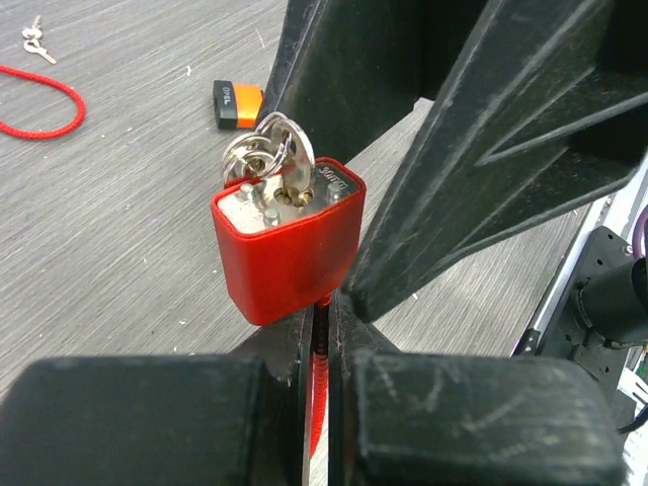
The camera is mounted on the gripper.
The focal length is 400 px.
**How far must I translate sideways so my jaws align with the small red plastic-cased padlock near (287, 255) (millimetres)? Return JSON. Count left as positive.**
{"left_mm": 6}

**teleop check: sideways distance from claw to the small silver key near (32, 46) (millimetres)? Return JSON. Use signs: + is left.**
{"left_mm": 258}

